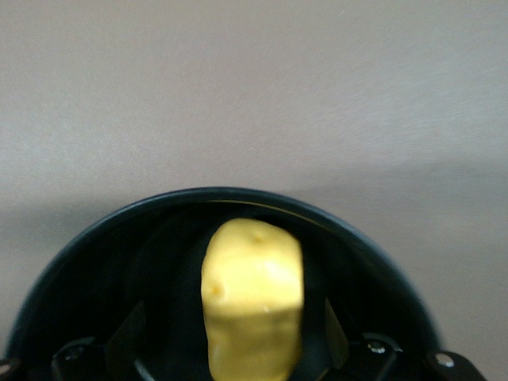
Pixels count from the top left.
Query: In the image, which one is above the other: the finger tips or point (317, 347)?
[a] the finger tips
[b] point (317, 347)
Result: a
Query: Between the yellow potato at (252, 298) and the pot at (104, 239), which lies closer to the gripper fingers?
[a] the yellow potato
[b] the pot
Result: a
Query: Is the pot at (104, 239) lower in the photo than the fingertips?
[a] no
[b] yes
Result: a
